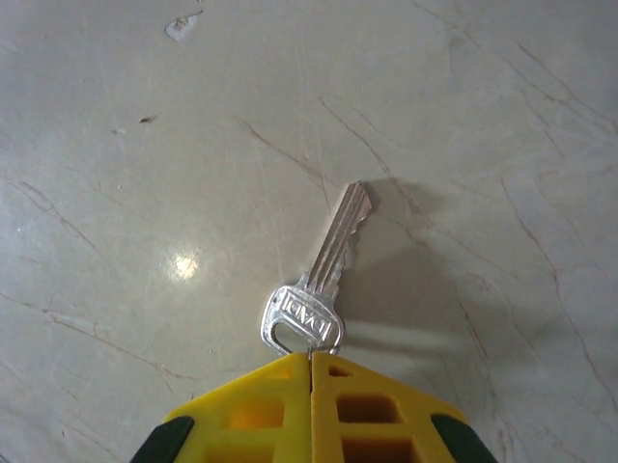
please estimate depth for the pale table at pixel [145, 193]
~114 mm
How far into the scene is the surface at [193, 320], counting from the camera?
~118 mm
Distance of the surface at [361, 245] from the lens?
~104 mm
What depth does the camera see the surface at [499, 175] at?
~95 mm
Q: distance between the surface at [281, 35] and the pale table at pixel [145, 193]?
~60 mm
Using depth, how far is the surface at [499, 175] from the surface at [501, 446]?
~75 mm
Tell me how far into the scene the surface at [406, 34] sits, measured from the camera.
~94 mm
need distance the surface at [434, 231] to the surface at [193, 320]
~76 mm
